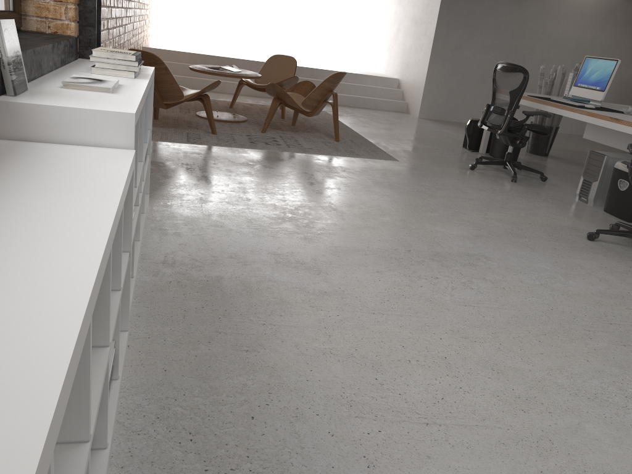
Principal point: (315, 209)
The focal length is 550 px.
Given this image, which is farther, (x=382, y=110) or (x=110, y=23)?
(x=382, y=110)

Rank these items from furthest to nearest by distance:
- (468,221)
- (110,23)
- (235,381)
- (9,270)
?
(110,23)
(468,221)
(235,381)
(9,270)

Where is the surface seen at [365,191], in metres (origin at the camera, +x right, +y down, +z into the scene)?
(0.38, -0.14, 4.25)

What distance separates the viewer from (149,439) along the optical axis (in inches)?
59.1

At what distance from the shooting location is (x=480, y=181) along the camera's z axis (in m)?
5.14

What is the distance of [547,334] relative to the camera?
241 cm

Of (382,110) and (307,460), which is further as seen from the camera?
(382,110)

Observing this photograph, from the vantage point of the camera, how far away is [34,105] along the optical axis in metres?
1.64

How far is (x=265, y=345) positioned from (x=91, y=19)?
6.92 ft

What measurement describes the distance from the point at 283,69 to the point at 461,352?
5.90 meters

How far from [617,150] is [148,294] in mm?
8342

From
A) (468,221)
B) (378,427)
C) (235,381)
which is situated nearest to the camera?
(378,427)

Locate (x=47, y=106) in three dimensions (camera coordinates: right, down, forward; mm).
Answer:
(-810, -310, 1647)

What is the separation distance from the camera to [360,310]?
93.8 inches

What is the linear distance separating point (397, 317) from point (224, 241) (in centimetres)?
104

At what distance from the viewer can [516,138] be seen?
5.46 m

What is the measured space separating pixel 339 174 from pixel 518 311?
231 cm

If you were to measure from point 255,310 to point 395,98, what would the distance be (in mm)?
8000

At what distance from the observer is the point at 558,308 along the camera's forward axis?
2.68 metres

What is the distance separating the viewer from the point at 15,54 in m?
1.74

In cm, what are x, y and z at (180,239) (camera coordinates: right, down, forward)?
(-71, 16, 285)

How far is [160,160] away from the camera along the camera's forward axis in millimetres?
4272

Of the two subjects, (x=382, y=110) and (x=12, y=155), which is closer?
(x=12, y=155)
